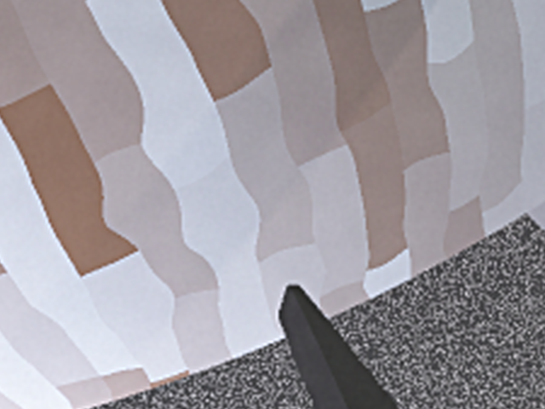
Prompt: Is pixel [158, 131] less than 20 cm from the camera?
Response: no

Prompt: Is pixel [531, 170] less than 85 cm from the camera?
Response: yes

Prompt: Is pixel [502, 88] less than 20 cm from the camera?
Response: no

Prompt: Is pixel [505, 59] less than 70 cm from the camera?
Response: yes

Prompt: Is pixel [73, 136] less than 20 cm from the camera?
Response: no

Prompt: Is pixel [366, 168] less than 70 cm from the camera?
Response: yes

